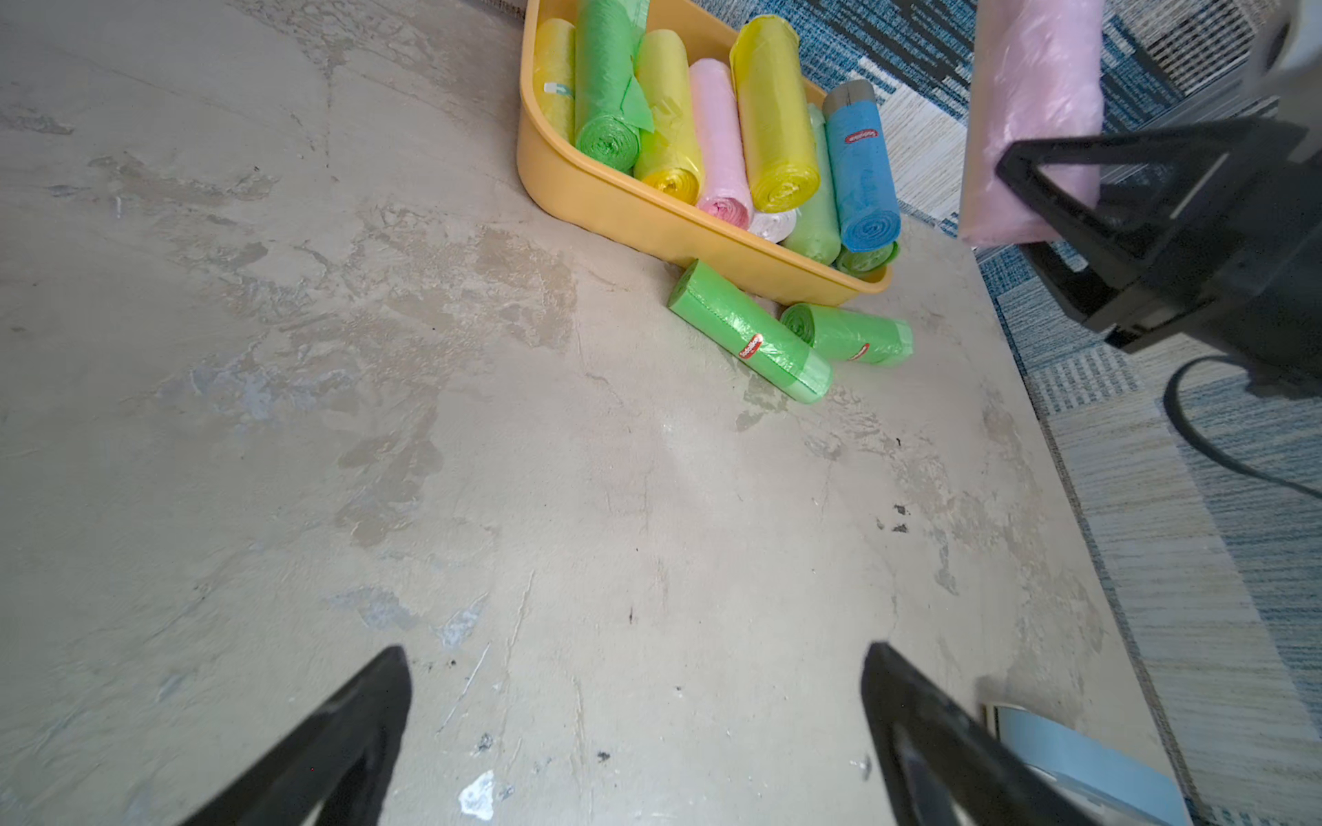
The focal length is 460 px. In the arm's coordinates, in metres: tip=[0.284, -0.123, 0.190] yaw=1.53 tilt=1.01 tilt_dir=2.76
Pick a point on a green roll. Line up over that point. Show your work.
Green roll: pixel (709, 302)
Spot straight below the gripper: (477, 652)
Offset right in the image: about 0.127 m
Offset up in the image: about 0.216 m
Image right, in the arm's axes = (cos(yaw), sin(yaw)) = (cos(1.53), sin(1.53)) = (0.041, 0.999)
Image up, in the arm's axes = (-sin(yaw), cos(yaw)) = (-0.999, 0.041)
Move = offset right * image right + offset up * image up = 0.127 * (0.041, 0.999) + 0.216 * (-0.999, 0.041) = (-0.211, 0.136) m
Target = tip + move = (0.284, -0.123) + (-0.211, 0.136) = (0.073, 0.013) m
Length of the move = sqrt((-0.211)^2 + 0.136^2) = 0.251 m
Lined up before moving (within 0.02 m)? 0.251 >= 0.02, so no
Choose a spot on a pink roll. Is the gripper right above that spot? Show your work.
Pink roll: pixel (727, 199)
Spot straight below the gripper: (477, 652)
Offset right in the image: about 0.108 m
Offset up in the image: about 0.255 m
Image right, in the arm's axes = (cos(yaw), sin(yaw)) = (cos(1.53), sin(1.53)) = (0.041, 0.999)
Image up, in the arm's axes = (-sin(yaw), cos(yaw)) = (-0.999, 0.041)
Move = offset right * image right + offset up * image up = 0.108 * (0.041, 0.999) + 0.255 * (-0.999, 0.041) = (-0.250, 0.118) m
Target = tip + move = (0.284, -0.123) + (-0.250, 0.118) = (0.034, -0.005) m
Length of the move = sqrt((-0.250)^2 + 0.118^2) = 0.276 m
Lined up (within 0.02 m)? 0.276 >= 0.02, so no
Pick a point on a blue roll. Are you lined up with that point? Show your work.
Blue roll: pixel (856, 142)
Spot straight below the gripper: (477, 652)
Offset right in the image: about 0.225 m
Offset up in the image: about 0.346 m
Image right, in the arm's axes = (cos(yaw), sin(yaw)) = (cos(1.53), sin(1.53)) = (0.041, 0.999)
Image up, in the arm's axes = (-sin(yaw), cos(yaw)) = (-0.999, 0.041)
Move = offset right * image right + offset up * image up = 0.225 * (0.041, 0.999) + 0.346 * (-0.999, 0.041) = (-0.336, 0.239) m
Target = tip + move = (0.284, -0.123) + (-0.336, 0.239) = (-0.052, 0.116) m
Length of the move = sqrt((-0.336)^2 + 0.239^2) = 0.412 m
Lined up (within 0.02 m)? 0.412 >= 0.02, so no
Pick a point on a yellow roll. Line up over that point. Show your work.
Yellow roll: pixel (778, 144)
Spot straight below the gripper: (477, 652)
Offset right in the image: about 0.135 m
Offset up in the image: about 0.291 m
Image right, in the arm's axes = (cos(yaw), sin(yaw)) = (cos(1.53), sin(1.53)) = (0.041, 0.999)
Image up, in the arm's axes = (-sin(yaw), cos(yaw)) = (-0.999, 0.041)
Move = offset right * image right + offset up * image up = 0.135 * (0.041, 0.999) + 0.291 * (-0.999, 0.041) = (-0.285, 0.147) m
Target = tip + move = (0.284, -0.123) + (-0.285, 0.147) = (-0.001, 0.024) m
Length of the move = sqrt((-0.285)^2 + 0.147^2) = 0.321 m
Lined up before moving (within 0.02 m)? 0.321 >= 0.02, so no
